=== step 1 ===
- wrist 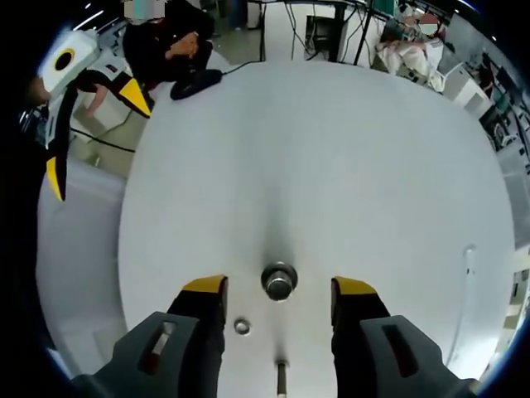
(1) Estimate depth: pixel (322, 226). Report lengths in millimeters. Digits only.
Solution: 183
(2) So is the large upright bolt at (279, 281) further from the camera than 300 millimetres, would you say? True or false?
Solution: false
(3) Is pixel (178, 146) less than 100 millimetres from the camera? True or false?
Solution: false
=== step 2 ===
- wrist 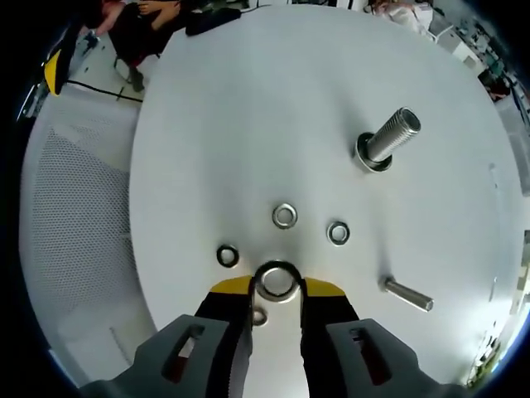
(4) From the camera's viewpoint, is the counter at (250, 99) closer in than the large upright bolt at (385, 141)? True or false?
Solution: false
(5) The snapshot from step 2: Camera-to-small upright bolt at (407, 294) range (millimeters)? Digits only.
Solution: 79
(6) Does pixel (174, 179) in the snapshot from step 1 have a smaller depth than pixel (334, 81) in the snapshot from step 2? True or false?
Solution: false
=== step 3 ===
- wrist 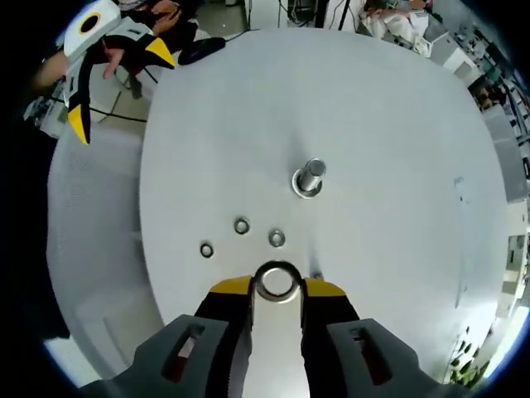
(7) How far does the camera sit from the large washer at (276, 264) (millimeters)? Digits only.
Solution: 124
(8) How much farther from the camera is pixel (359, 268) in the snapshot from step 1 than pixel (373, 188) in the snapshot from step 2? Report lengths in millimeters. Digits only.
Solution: 38
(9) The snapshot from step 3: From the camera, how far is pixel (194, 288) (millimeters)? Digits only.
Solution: 193
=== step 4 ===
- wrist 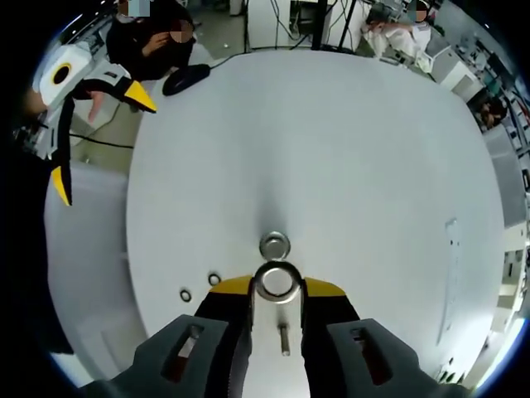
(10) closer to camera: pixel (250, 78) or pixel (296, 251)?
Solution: pixel (296, 251)
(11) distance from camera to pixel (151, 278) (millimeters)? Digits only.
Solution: 199
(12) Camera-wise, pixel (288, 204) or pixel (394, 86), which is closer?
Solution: pixel (288, 204)
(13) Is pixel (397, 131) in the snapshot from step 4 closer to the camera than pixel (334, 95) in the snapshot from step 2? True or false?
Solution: false
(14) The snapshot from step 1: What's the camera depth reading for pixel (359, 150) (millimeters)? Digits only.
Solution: 210
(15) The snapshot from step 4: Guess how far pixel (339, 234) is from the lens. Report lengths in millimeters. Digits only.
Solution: 208
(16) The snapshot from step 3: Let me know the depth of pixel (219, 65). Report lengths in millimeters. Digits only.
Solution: 245
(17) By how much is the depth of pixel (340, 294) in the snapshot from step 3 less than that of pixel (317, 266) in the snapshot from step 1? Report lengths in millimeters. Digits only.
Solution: 90
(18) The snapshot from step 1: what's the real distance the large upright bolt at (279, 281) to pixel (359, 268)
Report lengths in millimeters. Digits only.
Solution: 109
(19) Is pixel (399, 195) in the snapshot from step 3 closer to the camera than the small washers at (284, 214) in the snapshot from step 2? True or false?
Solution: false
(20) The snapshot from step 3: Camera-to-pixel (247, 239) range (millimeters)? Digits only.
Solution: 200
